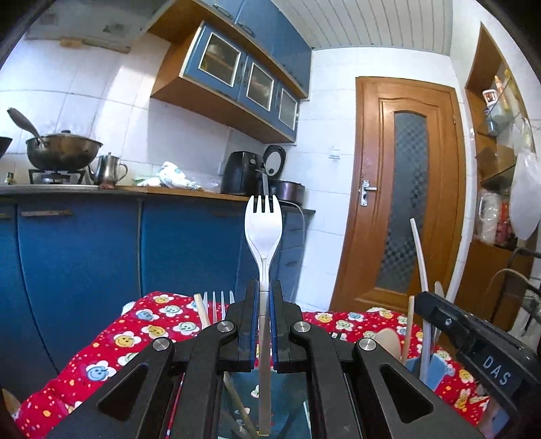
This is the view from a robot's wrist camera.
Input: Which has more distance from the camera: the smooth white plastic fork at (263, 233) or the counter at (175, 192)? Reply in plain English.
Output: Measured from the camera, the farther of the counter at (175, 192) and the smooth white plastic fork at (263, 233) is the counter.
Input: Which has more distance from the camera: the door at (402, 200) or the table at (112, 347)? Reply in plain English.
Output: Measured from the camera, the farther of the table at (112, 347) and the door at (402, 200) is the door.
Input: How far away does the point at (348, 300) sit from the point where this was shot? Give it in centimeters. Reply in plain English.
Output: From the lens, the point at (348, 300) is about 139 cm away.
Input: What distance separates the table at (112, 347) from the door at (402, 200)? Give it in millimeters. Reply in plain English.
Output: The segment joining the table at (112, 347) and the door at (402, 200) has a length of 1535 mm.
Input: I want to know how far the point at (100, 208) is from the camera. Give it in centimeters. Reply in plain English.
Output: The distance from the camera to the point at (100, 208) is 41 cm.
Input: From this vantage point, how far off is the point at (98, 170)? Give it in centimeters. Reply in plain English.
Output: Looking through the camera, the point at (98, 170) is about 67 cm away.
